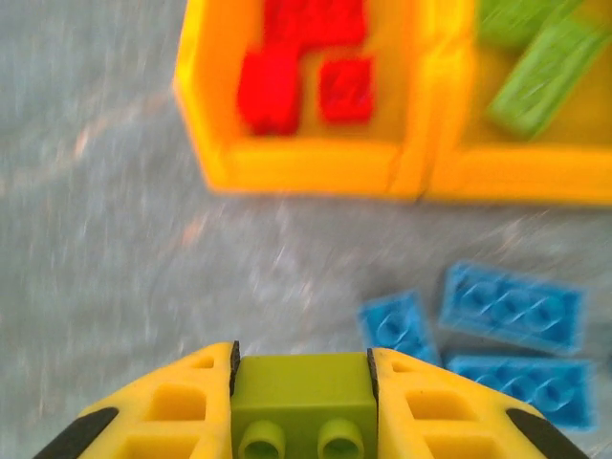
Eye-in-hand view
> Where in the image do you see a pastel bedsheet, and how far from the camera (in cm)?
This image doesn't seem to have a pastel bedsheet in it.
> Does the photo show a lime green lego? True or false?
True.
